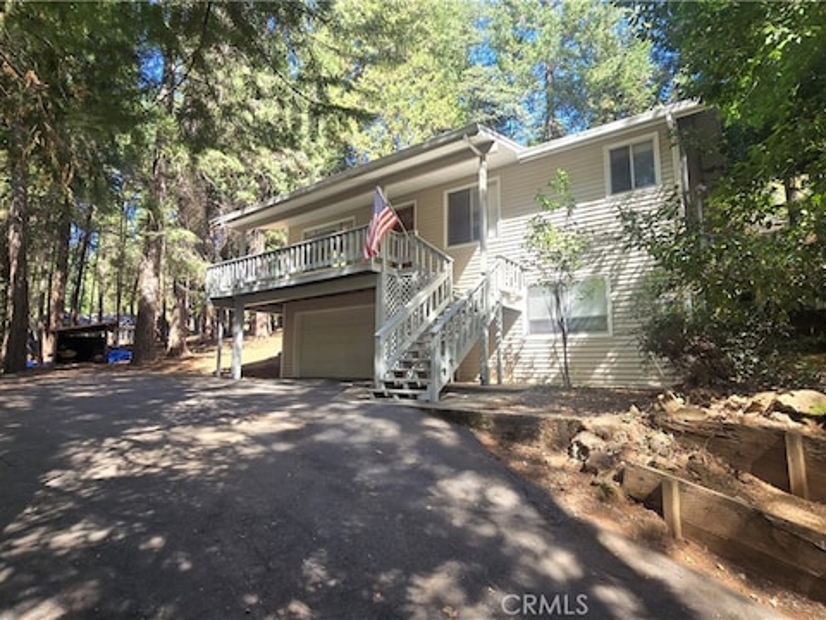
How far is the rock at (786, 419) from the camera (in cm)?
480.5
